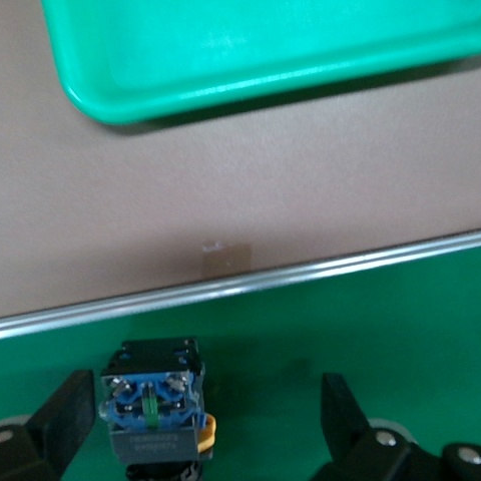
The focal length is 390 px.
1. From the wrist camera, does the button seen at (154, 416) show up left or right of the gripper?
Left
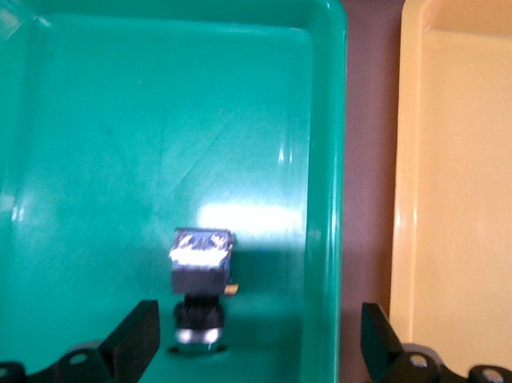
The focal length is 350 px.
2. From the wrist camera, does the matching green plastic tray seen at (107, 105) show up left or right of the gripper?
Left
